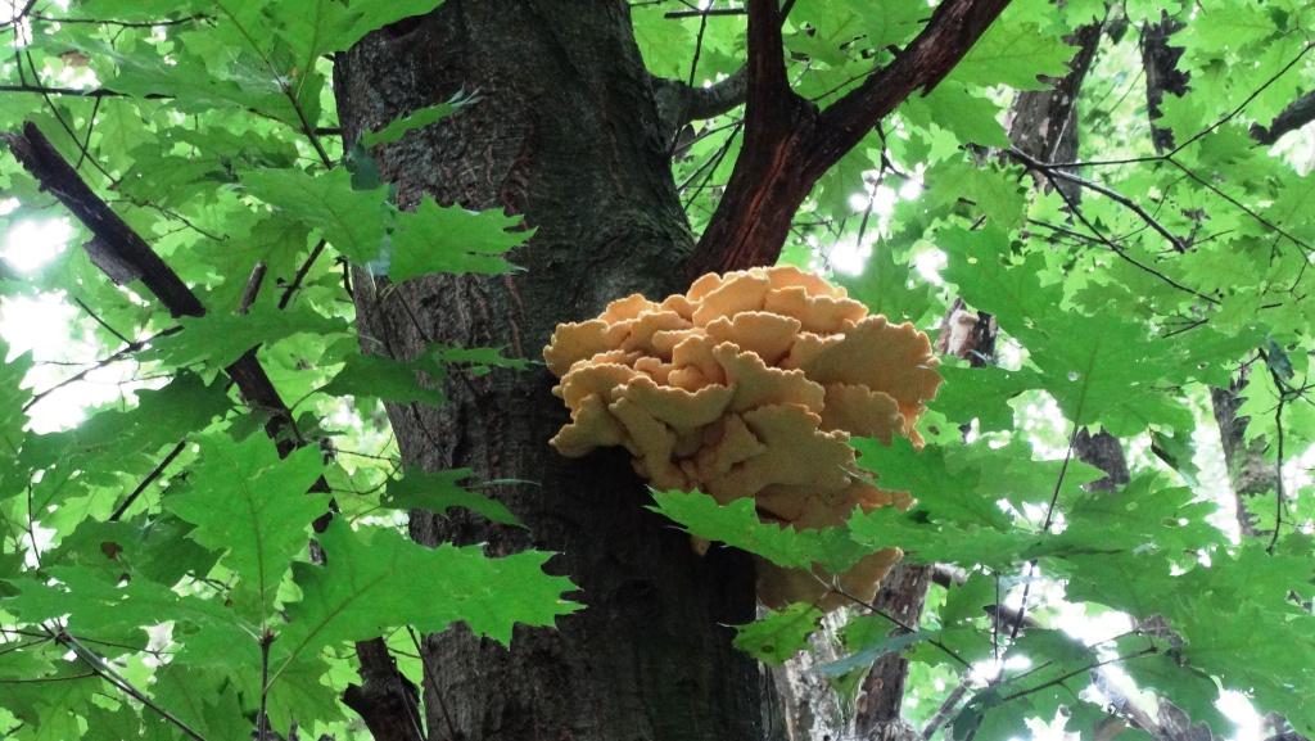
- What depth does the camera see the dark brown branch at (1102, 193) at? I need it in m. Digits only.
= 1.92
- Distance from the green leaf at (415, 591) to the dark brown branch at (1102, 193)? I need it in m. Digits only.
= 1.34
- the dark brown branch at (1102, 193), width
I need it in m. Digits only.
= 0.01
